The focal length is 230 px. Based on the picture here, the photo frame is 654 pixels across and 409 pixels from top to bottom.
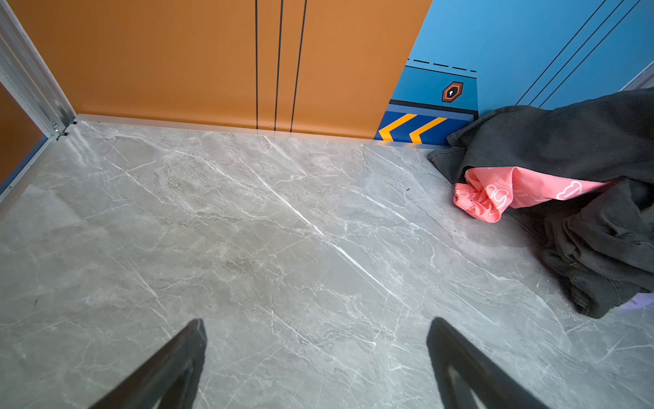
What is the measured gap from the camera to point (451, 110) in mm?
531

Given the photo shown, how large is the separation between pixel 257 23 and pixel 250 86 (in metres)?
0.098

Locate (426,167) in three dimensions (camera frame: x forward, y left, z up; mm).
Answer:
(503, -234, 69)

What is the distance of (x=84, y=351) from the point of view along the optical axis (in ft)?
0.717

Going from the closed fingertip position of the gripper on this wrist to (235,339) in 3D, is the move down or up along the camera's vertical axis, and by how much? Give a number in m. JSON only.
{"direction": "down", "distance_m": 0.089}

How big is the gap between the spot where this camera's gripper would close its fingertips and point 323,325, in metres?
0.200

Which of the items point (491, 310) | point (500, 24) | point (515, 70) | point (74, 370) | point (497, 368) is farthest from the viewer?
point (515, 70)

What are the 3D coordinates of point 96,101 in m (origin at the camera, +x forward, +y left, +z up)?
(0.412, 0.400, 0.167)

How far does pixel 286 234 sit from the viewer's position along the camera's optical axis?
1.103 ft

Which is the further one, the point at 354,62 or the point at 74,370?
the point at 354,62

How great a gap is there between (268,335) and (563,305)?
45.1 cm

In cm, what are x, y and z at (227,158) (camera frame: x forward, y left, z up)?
(39.9, 16.0, 7.0)

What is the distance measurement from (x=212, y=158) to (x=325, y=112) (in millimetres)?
244

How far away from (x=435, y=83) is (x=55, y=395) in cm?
67.0

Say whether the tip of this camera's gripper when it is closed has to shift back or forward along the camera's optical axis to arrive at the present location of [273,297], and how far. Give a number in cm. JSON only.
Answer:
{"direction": "forward", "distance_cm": 18.7}

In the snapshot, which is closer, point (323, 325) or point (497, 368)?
point (497, 368)

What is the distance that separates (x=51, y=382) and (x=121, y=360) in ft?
0.166

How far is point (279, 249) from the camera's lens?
0.320 m

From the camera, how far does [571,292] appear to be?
14.50 inches

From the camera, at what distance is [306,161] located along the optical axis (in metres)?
0.437

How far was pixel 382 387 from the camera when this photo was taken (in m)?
0.249

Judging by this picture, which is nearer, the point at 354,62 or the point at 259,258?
the point at 259,258

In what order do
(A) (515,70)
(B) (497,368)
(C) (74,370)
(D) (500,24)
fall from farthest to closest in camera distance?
(A) (515,70) > (D) (500,24) > (C) (74,370) > (B) (497,368)

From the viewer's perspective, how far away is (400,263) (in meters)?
0.344

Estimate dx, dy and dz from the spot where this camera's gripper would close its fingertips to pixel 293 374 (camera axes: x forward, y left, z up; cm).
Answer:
(14.6, 2.7, -11.9)

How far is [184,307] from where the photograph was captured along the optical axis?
10.09 inches

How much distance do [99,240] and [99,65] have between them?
0.280 m
